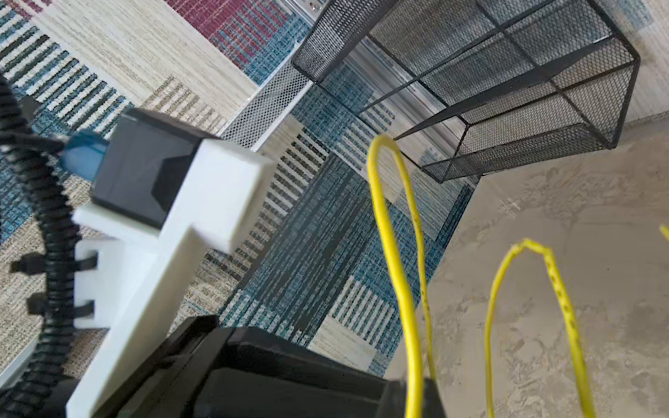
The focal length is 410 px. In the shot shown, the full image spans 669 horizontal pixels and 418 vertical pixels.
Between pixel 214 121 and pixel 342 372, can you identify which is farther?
pixel 214 121

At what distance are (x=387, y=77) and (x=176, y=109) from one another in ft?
1.101

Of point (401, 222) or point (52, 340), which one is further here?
point (401, 222)

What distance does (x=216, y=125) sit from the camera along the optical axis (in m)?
0.677

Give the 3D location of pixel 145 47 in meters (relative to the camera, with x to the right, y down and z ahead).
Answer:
(-0.267, -0.223, 0.650)

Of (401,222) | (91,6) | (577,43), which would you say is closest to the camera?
(577,43)

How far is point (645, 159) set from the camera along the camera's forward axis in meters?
0.428

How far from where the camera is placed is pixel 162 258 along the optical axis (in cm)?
14.1

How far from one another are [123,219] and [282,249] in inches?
21.74

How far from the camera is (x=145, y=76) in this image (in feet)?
2.127

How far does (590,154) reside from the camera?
0.514 metres

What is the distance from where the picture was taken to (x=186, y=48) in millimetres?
668

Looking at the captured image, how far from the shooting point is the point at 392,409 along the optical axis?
8.5 cm

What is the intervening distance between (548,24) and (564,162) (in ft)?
0.631

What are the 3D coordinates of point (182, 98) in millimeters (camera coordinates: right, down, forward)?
(-219, -158, 663)

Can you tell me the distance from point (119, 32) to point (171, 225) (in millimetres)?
609

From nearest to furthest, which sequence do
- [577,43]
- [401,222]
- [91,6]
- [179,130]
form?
[179,130], [577,43], [91,6], [401,222]

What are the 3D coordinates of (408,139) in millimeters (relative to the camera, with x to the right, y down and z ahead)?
(145, -125, 776)

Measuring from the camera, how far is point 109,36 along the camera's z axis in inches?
25.06

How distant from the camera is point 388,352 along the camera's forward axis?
2.418 feet

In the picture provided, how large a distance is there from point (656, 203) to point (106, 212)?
0.472 m

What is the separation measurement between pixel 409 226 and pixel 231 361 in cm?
61.9

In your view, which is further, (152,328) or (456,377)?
(456,377)
